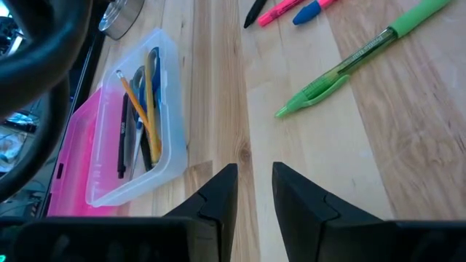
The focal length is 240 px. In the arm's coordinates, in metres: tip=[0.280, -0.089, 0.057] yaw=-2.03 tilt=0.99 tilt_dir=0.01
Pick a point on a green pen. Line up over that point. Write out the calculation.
Green pen: at (325, 84)
Where the gripper would land: (306, 201)
Offset right in the image ≈ 0.029 m
Offset up in the image ≈ 0.079 m
Image right, in the arm's axes = (cos(yaw), sin(yaw)) = (cos(-2.03), sin(-2.03)) = (-0.443, -0.896)
Image up, in the arm's axes = (-sin(yaw), cos(yaw)) = (0.896, -0.443)
Move = offset right * image right + offset up * image up = 0.029 * (-0.443, -0.896) + 0.079 * (0.896, -0.443) = (0.058, -0.061) m
New position = tip + move = (0.280, -0.089) + (0.058, -0.061) = (0.338, -0.150) m
Distance to move = sqrt(0.058^2 + (-0.061)^2) = 0.084 m
Lined up already (within 0.02 m)? 0.084 >= 0.02, so no
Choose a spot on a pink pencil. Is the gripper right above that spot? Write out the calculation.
Pink pencil: at (272, 15)
Where the gripper would land: (306, 201)
Offset right in the image ≈ -0.003 m
Offset up in the image ≈ 0.180 m
Image right, in the arm's axes = (cos(yaw), sin(yaw)) = (cos(-2.03), sin(-2.03)) = (-0.443, -0.896)
Image up, in the arm's axes = (-sin(yaw), cos(yaw)) = (0.896, -0.443)
Move = offset right * image right + offset up * image up = -0.003 * (-0.443, -0.896) + 0.180 * (0.896, -0.443) = (0.163, -0.077) m
New position = tip + move = (0.280, -0.089) + (0.163, -0.077) = (0.443, -0.166) m
Distance to move = sqrt(0.163^2 + (-0.077)^2) = 0.180 m
Lined up (within 0.02 m)? 0.180 >= 0.02, so no
